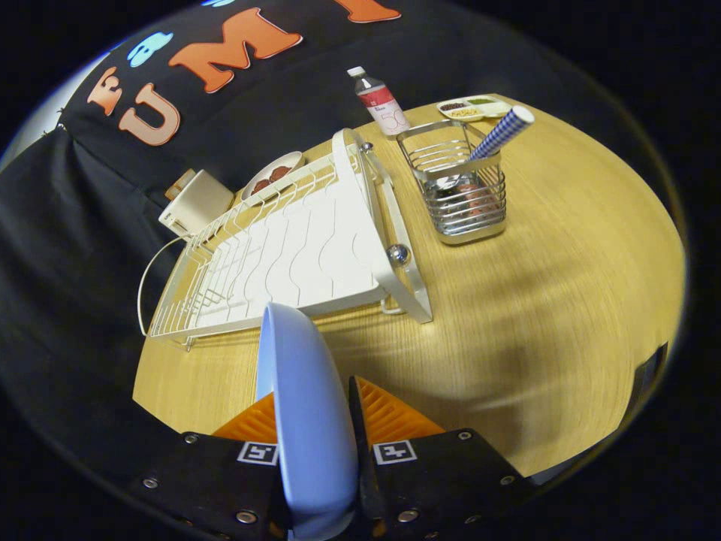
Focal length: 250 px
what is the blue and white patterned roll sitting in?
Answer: it's in the metal wire basket.
Give the depth of the pale blue plate @ (308, 421) relative to the camera. Answer in a sentence.
Answer: The estimated depth of the pale blue plate @ (308, 421) from the camera is 7.0 centimeters.
distance from camera to pixel (472, 368)? Answer in a sentence.
Answer: Relative to the camera, pixel (472, 368) sits at a depth of 16.1 centimeters.
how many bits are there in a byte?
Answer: eight bits
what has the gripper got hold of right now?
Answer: a light blue plate or bowl
Depth-wise, pixel (143, 228) or the white dish rack @ (289, 255): which comes first? Answer in a sentence.
Answer: Depth-wise, of pixel (143, 228) and the white dish rack @ (289, 255), the nearer is the white dish rack @ (289, 255).
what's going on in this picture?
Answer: it's a fisheye view of a wooden table with kitchen things on it, seen from a gripper with orange fingers, with a black curtain and colorful letters behind.
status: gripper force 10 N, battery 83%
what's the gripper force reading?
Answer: the gripper force is 10 N.
